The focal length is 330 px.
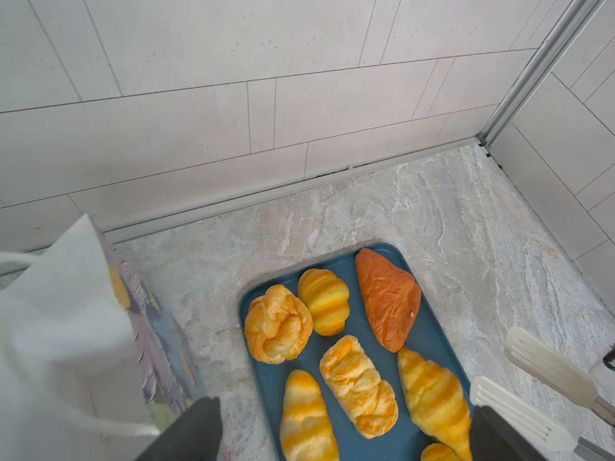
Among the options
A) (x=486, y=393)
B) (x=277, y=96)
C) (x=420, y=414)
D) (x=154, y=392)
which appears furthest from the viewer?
(x=277, y=96)

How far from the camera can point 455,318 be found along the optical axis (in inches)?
20.03

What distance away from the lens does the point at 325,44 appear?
0.415m

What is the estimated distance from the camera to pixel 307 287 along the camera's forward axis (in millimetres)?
467

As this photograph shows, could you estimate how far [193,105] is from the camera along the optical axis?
0.423 m

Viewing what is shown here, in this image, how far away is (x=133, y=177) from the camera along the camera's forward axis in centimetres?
48.1

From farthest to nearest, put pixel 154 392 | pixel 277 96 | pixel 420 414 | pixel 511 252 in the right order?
1. pixel 511 252
2. pixel 277 96
3. pixel 420 414
4. pixel 154 392

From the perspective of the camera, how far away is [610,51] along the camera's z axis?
485mm

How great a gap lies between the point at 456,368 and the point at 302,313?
0.242 meters

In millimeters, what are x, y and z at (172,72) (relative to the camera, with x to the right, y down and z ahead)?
(-145, -162, 381)

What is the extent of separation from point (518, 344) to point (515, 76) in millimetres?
526

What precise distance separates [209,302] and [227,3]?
342mm

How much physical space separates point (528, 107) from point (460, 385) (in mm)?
550

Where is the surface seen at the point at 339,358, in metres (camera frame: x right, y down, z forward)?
(0.043, 0.151, 0.421)

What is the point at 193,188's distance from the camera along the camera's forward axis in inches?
21.25

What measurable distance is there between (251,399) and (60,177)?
1.124 feet

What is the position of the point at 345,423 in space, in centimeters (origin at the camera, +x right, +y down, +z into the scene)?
(5.0, 22.9, 42.5)

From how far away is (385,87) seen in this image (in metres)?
0.514

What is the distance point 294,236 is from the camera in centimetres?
54.6

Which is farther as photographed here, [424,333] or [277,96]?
[424,333]

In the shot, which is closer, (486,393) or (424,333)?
(486,393)

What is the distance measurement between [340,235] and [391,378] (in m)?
0.219

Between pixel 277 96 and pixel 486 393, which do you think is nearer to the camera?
pixel 486 393
